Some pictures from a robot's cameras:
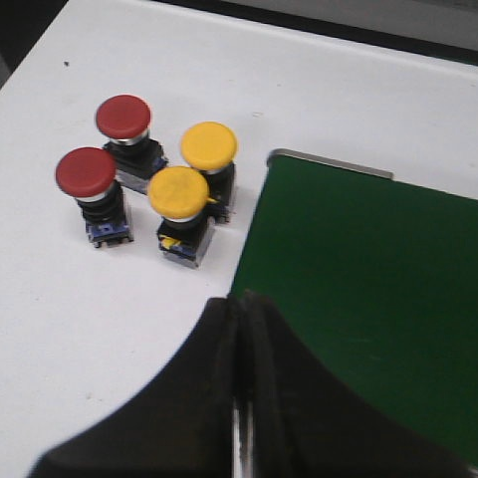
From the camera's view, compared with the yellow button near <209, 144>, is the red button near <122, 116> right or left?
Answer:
left
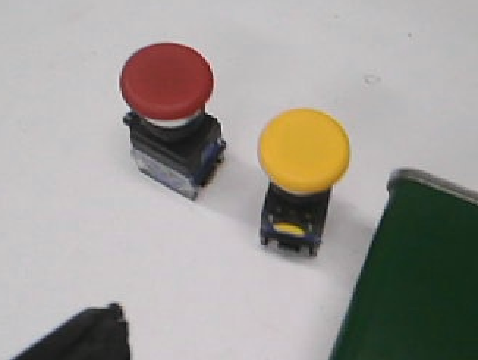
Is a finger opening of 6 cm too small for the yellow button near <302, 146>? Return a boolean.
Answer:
false
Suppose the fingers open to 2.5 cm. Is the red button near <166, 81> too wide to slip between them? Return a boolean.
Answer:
true
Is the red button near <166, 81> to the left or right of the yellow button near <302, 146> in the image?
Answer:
left
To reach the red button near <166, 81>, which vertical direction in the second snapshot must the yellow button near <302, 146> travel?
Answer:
up
